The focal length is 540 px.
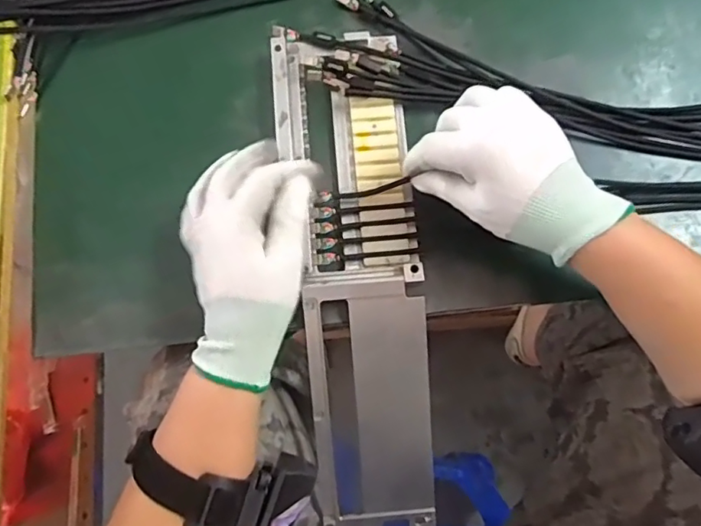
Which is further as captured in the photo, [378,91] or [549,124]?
[378,91]

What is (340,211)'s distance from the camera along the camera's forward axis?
1.327 feet

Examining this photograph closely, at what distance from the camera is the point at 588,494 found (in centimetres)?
42.3

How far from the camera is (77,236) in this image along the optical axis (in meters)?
0.409

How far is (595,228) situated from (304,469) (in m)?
0.241

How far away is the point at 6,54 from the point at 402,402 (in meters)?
0.403

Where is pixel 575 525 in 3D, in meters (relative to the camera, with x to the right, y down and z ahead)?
(0.181, 0.211, 0.425)

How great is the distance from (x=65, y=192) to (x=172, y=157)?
8.4cm

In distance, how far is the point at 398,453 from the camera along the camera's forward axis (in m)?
0.411

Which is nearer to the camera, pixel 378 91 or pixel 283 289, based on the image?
pixel 283 289

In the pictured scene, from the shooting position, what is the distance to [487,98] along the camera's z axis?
36.1 centimetres

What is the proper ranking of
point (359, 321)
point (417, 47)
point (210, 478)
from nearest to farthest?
point (210, 478)
point (359, 321)
point (417, 47)

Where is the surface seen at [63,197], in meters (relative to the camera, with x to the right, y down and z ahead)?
(-0.216, -0.049, 0.413)

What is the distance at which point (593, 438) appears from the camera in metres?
0.436

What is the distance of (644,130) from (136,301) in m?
0.408

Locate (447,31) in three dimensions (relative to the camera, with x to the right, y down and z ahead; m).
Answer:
(0.078, -0.186, 0.438)

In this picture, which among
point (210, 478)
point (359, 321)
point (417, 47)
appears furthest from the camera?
point (417, 47)

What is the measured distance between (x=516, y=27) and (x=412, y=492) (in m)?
0.383

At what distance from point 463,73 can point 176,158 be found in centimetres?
23.3

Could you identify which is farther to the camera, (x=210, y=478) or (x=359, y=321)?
(x=359, y=321)

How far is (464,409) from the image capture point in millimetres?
1144

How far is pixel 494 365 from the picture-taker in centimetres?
111.3

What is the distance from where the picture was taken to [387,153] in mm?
412
